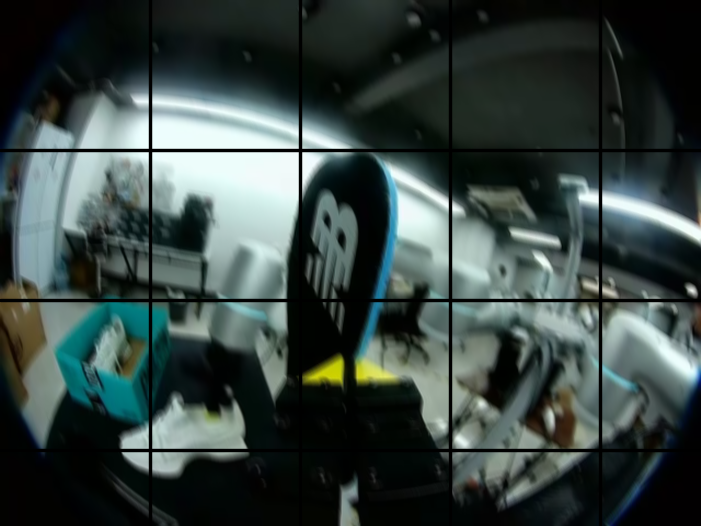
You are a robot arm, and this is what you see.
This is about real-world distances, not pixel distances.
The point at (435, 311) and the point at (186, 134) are 11 ft apart.
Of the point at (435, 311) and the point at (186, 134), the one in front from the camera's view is the point at (435, 311).
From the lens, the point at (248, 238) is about 9 ft away.
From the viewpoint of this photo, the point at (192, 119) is 7 ft away.
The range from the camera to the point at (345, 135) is 9 ft.
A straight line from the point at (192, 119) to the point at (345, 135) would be 7 ft long.
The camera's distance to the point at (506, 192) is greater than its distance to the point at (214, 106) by 3 ft.
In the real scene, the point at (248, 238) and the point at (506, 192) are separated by 12 ft, point to point.
